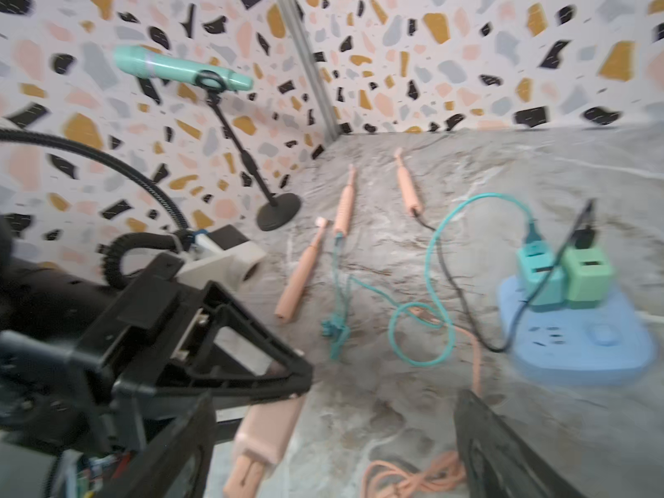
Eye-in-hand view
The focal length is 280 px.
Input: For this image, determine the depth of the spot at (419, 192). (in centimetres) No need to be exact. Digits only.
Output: 50
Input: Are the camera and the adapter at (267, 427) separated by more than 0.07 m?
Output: yes
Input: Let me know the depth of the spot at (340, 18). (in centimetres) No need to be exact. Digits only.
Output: 65
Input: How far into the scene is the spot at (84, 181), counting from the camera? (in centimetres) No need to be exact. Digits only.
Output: 55
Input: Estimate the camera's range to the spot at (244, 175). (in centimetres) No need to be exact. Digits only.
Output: 75
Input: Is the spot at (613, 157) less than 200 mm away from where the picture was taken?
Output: no
